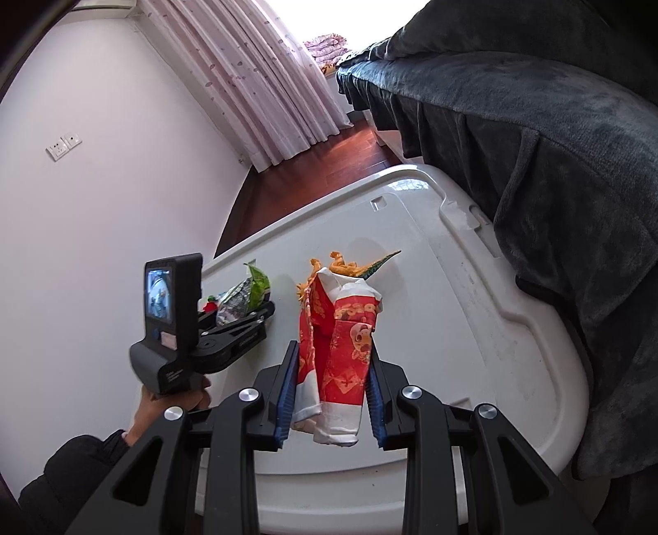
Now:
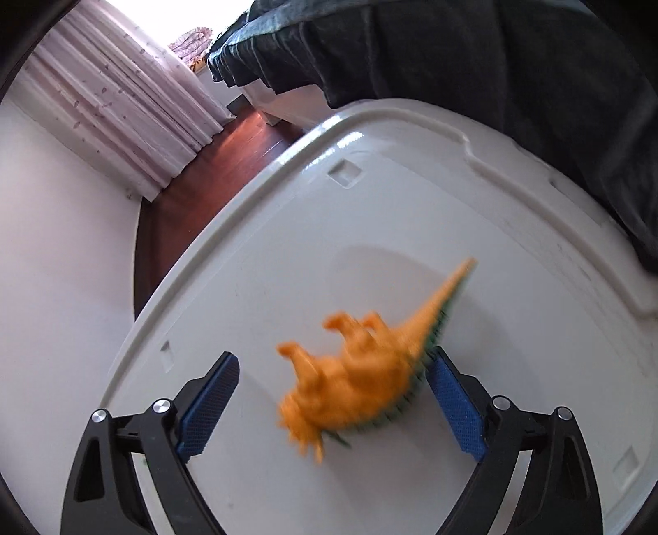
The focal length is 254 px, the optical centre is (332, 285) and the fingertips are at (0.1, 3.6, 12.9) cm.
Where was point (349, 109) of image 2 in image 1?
[406, 164]
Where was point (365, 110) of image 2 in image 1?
[410, 168]
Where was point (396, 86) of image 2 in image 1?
[434, 156]
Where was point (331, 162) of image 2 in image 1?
[375, 195]
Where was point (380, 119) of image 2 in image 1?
[415, 177]
